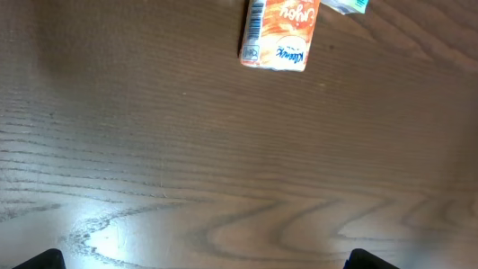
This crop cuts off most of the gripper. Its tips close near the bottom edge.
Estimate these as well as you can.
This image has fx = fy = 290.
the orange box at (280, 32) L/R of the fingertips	Right.
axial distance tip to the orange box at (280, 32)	17.5 centimetres.
